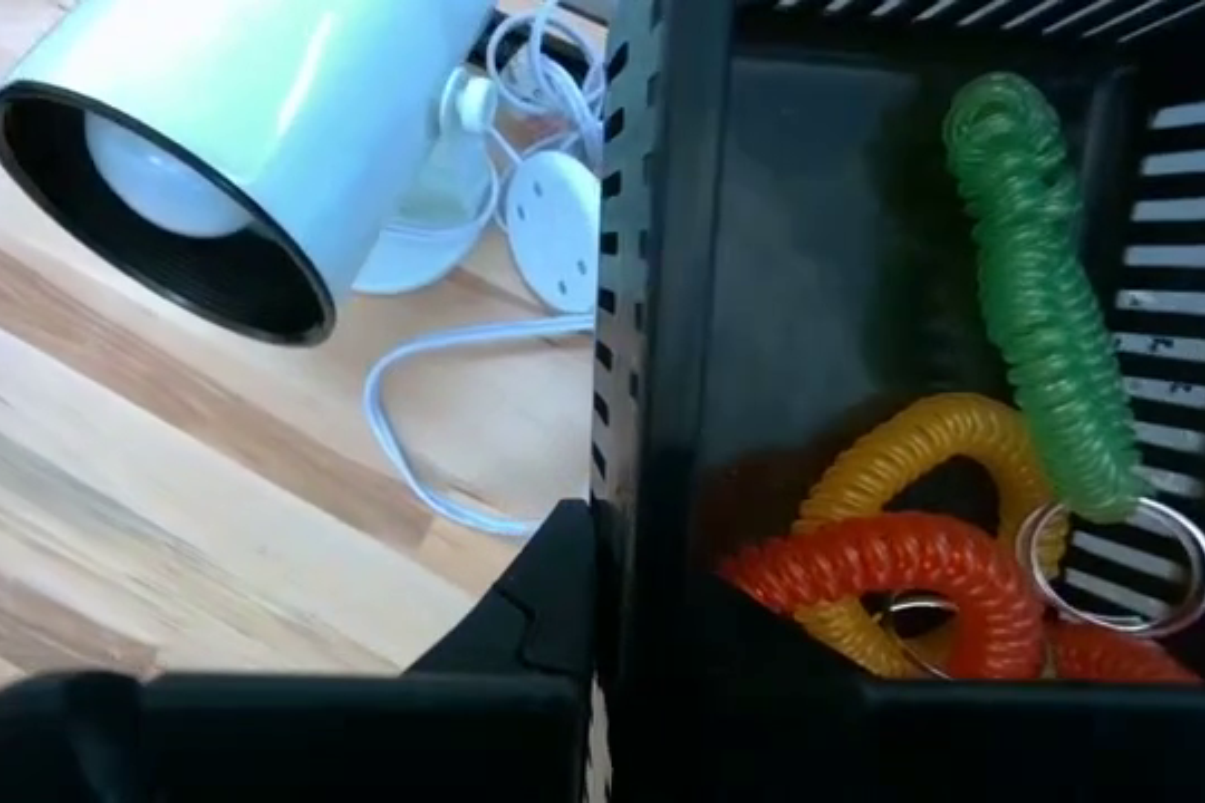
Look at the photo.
- Does the black basket at pixel (786, 320) appear to the left or to the right of the green coil at pixel (1009, 168) in the frame?
- Left.
- In camera terms, the target is the yellow coil at pixel (951, 424): what left/right, up/down and forward/back move should the orange coil at pixel (895, 549) make to get there?
- 1.8 centimeters to the right, 2.0 centimeters up and 1.5 centimeters forward.
- Determine whether the black basket at pixel (786, 320) is down or up from the orange coil at pixel (895, 549) in the image.
- Up.
